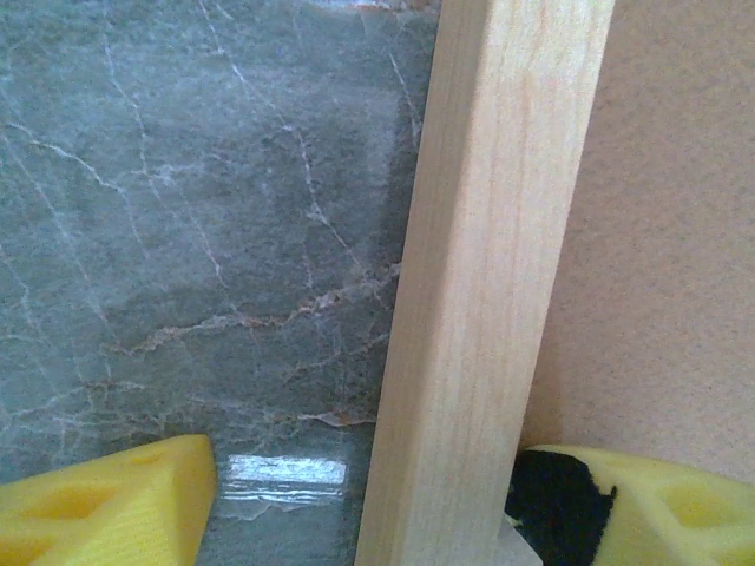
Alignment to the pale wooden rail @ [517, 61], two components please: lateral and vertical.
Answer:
Right 1.9 centimeters; up 7.2 centimeters
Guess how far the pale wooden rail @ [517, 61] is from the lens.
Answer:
6.3 centimeters
